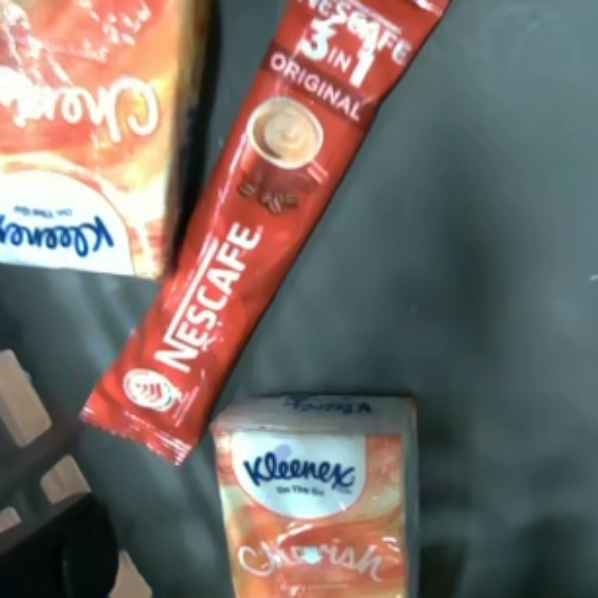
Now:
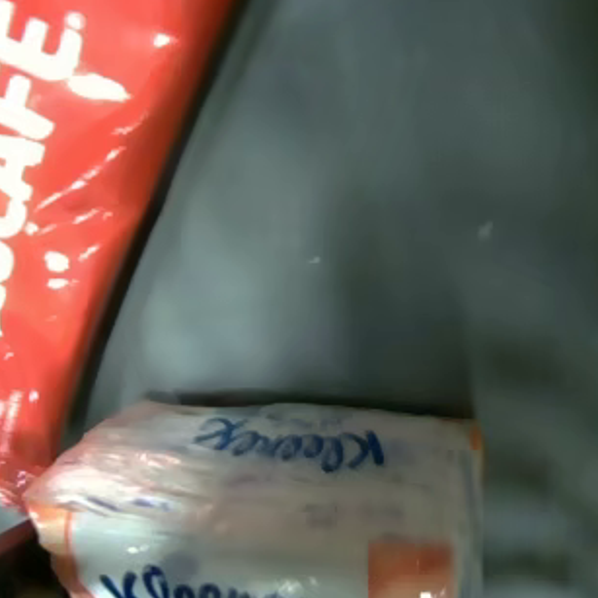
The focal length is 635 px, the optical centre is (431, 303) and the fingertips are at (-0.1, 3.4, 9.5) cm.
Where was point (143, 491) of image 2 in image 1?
[263, 423]
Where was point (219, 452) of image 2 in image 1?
[294, 410]
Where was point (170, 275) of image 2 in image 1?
[271, 334]
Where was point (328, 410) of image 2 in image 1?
[342, 396]
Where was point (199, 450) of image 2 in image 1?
[285, 409]
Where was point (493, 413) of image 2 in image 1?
[425, 402]
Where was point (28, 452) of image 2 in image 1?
[189, 425]
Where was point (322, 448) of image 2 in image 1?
[342, 407]
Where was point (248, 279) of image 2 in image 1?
[308, 335]
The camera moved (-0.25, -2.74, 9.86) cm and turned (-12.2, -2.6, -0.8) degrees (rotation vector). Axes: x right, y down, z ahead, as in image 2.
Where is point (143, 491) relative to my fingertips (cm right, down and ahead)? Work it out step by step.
Match in image 1: (263, 423)
Lens distortion: small
With the camera's turn undone = (263, 423) rotated by (12.2, 2.6, 0.8) degrees = (295, 284)
Shift in y = 284 − 491 = -207 px
Pixels from centre = 284 − 303 = -19 px
Depth = (focal length × move down − pixels from centre × move ahead) / shift = (635 × (-2.74) − (-19) × 9.86) / (-207) = (-1739.9 − (-187.34)) / (-207) = -1552.56 / (-207) = 7.5 cm
Right of the camera = (x − centre x) × depth / focal length = (143 − 431) × 7.5 / 635 = -3.4 cm
Down from the camera = (y − centre y) × depth / focal length = (491 − 303) × 7.5 / 635 = 2.2 cm
From the fingertips = (right, down, depth) − fingertips = (-3.4, 2.2, 7.5) − (-0.1, 3.4, 9.5) = (-3.3, -1.2, -2.0) cm
Between the fingers? no
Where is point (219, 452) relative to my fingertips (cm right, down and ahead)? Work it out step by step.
Match in image 1: (294, 410)
Lens distortion: small
With the camera's turn undone = (294, 410) rotated by (12.2, 2.6, 0.8) degrees = (325, 272)
Shift in y = 272 − 452 = -180 px
Pixels from centre = 272 − 303 = -31 px
Depth = (focal length × move down − pixels from centre × move ahead) / shift = (635 × (-2.74) − (-31) × 9.86) / (-180) = (-1739.9 − (-305.66)) / (-180) = -1434.24 / (-180) = 8.0 cm
Right of the camera = (x − centre x) × depth / focal length = (219 − 431) × 8.0 / 635 = -2.7 cm
Down from the camera = (y − centre y) × depth / focal length = (452 − 303) × 8.0 / 635 = 1.9 cm
From the fingertips = (right, down, depth) − fingertips = (-2.7, 1.9, 8.0) − (-0.1, 3.4, 9.5) = (-2.6, -1.5, -1.5) cm
Between the fingers? no
